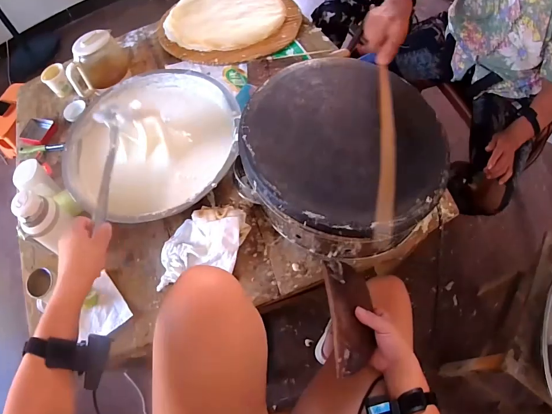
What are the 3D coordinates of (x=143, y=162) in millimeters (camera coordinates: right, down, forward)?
(-261, -92, 674)

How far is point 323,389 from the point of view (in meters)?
0.526

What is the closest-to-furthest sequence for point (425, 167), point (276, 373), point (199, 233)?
point (425, 167)
point (199, 233)
point (276, 373)

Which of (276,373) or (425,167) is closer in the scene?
(425,167)

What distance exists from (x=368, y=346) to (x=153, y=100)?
0.640m

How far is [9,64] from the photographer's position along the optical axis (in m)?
1.701

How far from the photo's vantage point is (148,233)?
68.2 centimetres

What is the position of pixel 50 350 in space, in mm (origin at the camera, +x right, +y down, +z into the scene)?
(-240, 161, 313)

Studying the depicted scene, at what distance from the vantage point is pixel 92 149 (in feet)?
2.296

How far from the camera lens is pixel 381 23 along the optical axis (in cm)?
57.3

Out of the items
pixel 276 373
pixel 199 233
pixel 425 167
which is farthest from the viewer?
pixel 276 373

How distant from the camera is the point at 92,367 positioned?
0.354 metres

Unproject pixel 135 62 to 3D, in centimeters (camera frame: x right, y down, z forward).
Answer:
(-37.4, -42.0, 90.8)

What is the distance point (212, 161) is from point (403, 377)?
51.5 centimetres

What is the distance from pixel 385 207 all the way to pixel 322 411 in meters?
0.322

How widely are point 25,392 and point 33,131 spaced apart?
0.793 m

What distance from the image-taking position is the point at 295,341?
38.75 inches

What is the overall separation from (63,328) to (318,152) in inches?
17.73

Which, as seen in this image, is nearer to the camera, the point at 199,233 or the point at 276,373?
the point at 199,233

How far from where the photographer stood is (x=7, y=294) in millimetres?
1358

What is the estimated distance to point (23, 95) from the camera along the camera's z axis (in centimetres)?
91.2

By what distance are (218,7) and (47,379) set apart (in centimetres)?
103.0
